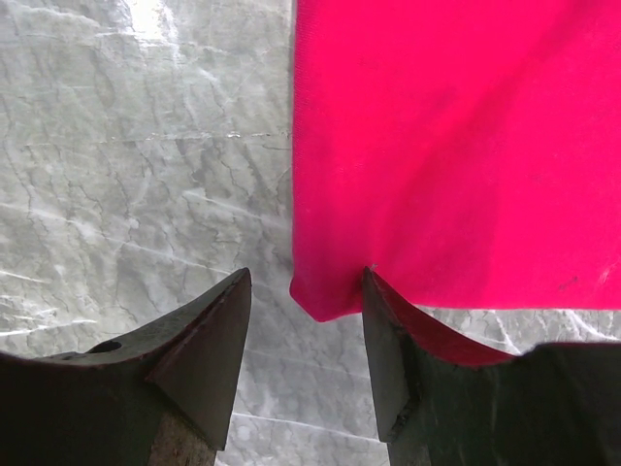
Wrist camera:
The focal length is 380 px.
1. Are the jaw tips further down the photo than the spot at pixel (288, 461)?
No.
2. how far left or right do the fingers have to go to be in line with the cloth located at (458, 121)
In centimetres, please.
Right by 5.6 cm.
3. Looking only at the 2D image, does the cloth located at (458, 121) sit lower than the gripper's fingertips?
No.
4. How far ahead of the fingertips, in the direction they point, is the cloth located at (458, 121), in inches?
1.5 in.
